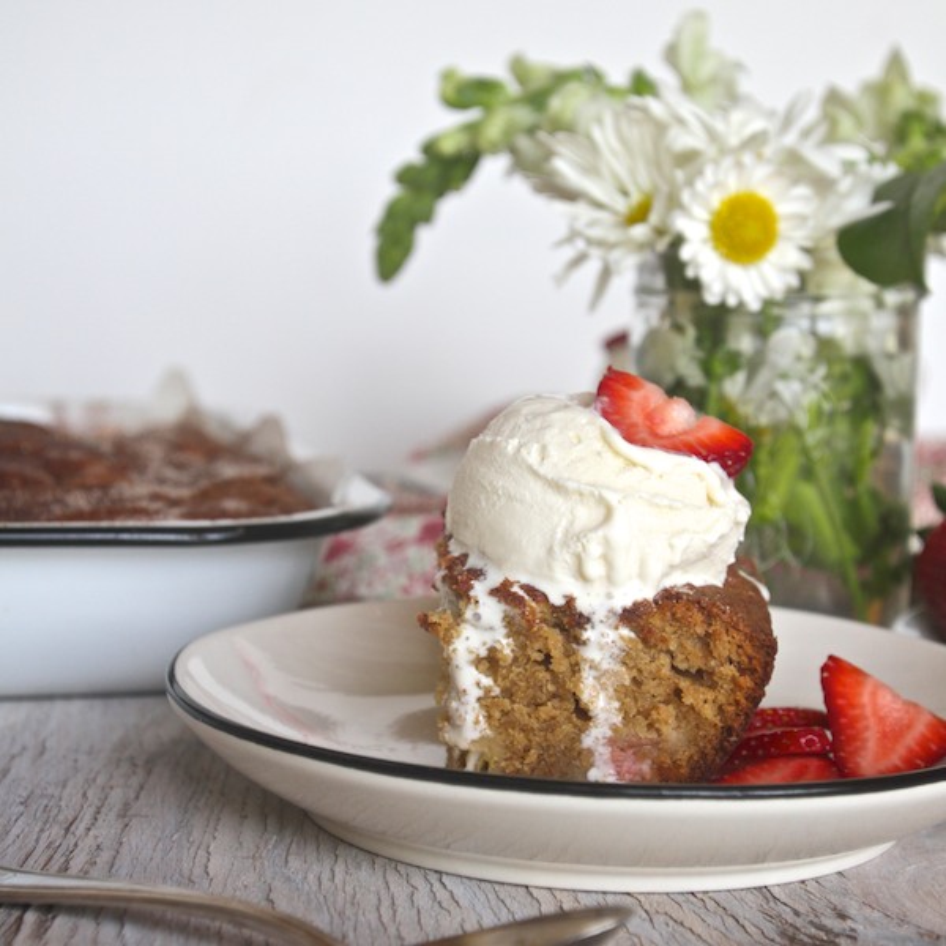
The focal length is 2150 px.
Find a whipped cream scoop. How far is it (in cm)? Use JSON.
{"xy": [588, 508], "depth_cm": 49.1}
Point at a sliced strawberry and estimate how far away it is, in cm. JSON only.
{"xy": [667, 421], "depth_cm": 50.5}
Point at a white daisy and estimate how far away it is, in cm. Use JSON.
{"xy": [614, 186], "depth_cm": 61.0}
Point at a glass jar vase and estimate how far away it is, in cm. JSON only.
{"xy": [806, 431], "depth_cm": 60.6}
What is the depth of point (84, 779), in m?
0.530
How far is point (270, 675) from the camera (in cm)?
54.6
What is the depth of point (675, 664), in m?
0.492
